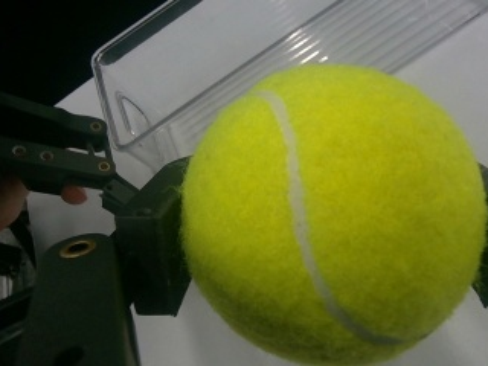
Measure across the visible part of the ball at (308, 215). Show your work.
Real size ≈ 6.5 cm
Endpoints: (182, 215), (487, 215)
Size in the image = 487 - 182 = 305 px
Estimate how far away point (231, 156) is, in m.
0.06
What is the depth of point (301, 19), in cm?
28.8
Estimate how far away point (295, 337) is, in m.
0.06
